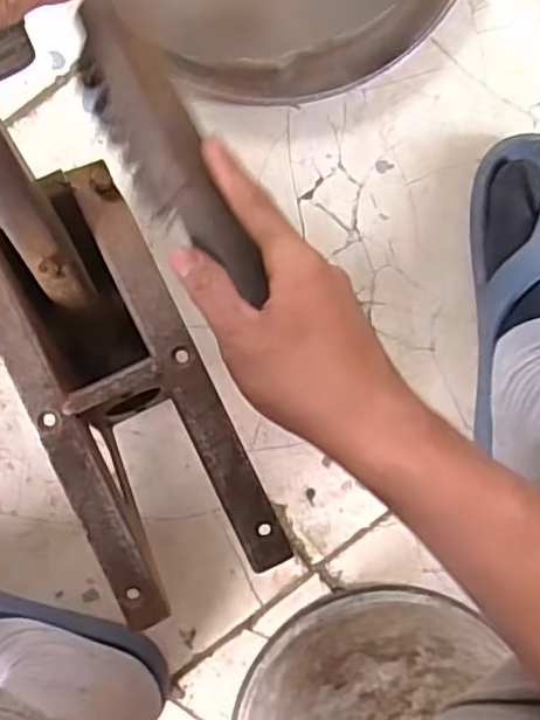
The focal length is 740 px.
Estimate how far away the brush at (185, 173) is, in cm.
36.4
